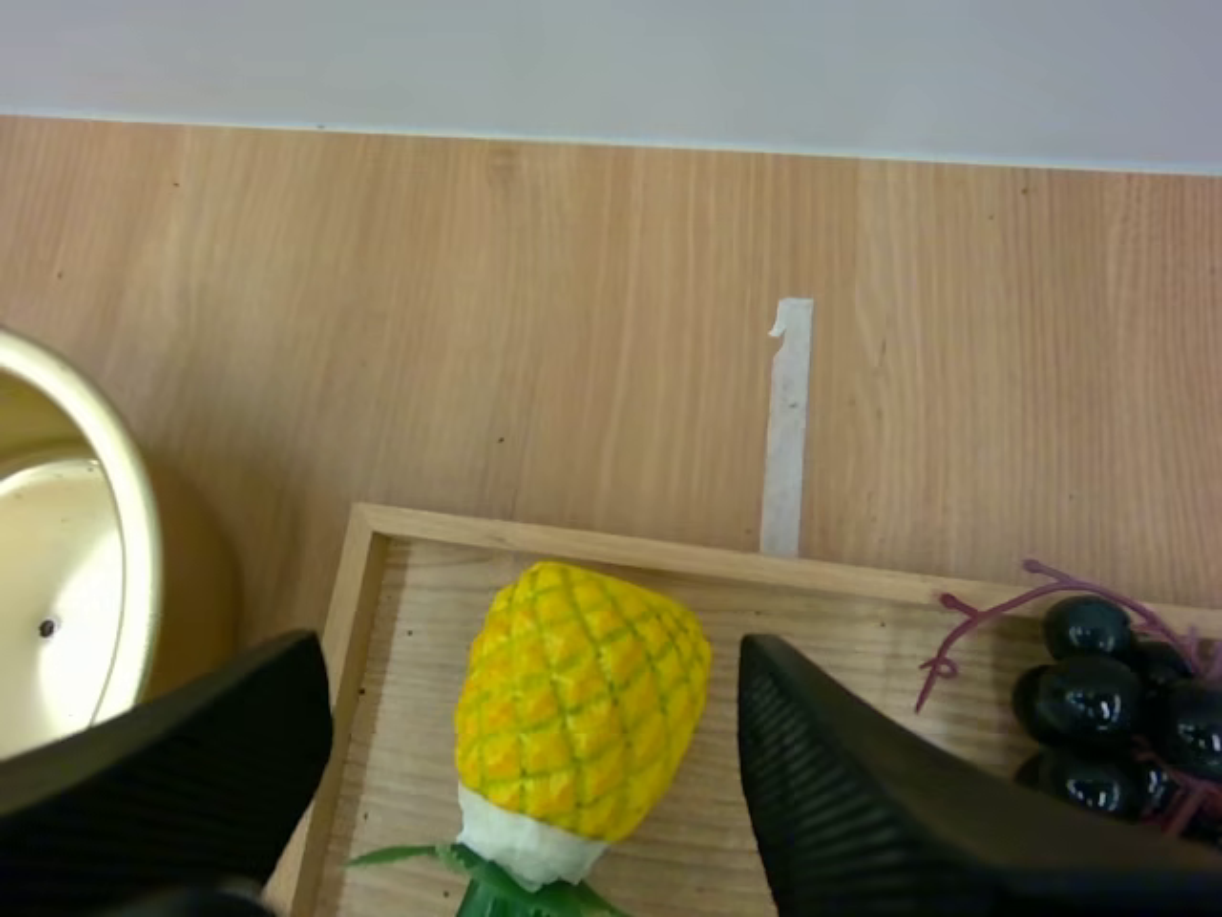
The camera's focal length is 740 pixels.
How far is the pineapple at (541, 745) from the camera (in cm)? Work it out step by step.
Physical size: about 5.2 cm
Edge pixels: (457, 705), (657, 801)
Size in pixels = sqrt((657 - 457)^2 + (801 - 705)^2) = 222 px
Depth = focal length * physical size / size in pixels = 740 * 5.2 / 222 = 17.3 cm
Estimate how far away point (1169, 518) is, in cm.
22.6
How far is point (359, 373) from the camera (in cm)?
26.3
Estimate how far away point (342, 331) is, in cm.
26.8
